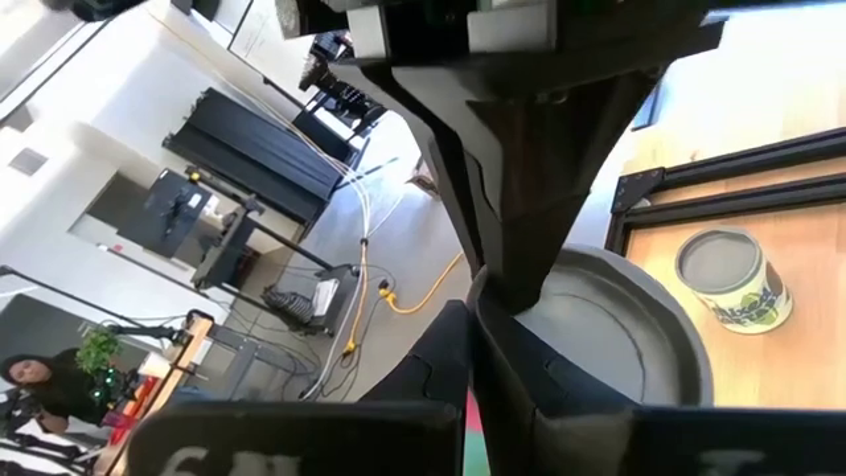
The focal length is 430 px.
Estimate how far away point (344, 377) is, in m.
2.63
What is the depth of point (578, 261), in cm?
13.0
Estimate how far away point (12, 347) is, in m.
3.67
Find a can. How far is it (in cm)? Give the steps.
Pixel: (723, 269)
Endpoints: (694, 235), (780, 324)
Size in the image = √((780 − 694)² + (324 − 235)²) = 124 px
Physical size ≈ 10.4 cm
Depth = focal length × physical size ÷ size in the image = 430 × 10.4 ÷ 124 = 36.1 cm
